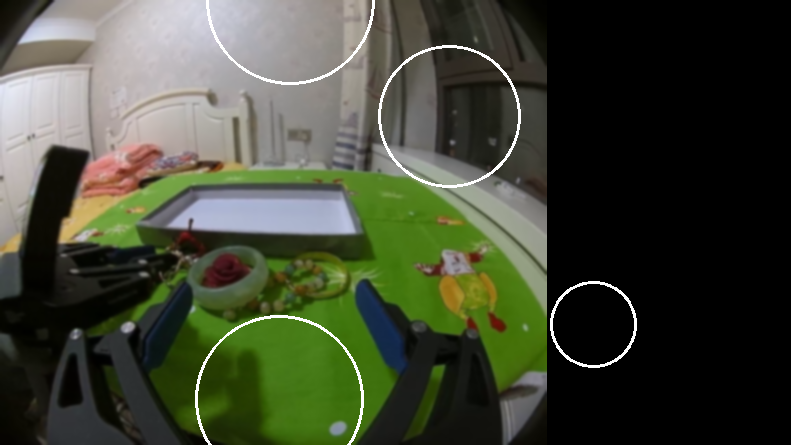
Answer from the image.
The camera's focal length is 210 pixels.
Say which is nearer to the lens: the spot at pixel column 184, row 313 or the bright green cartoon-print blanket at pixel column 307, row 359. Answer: The spot at pixel column 184, row 313.
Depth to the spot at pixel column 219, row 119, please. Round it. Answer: 140 cm.
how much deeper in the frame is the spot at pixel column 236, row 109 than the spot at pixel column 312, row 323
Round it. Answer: 119 cm.
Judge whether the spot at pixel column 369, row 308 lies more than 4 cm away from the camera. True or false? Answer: True.
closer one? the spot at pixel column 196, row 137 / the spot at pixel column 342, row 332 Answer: The spot at pixel column 342, row 332.
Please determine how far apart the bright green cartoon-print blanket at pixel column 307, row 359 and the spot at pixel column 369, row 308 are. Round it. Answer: 6 cm.
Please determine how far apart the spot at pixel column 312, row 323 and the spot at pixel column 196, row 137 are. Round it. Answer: 167 cm.
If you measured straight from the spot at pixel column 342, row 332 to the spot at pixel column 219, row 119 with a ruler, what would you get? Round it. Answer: 160 cm.
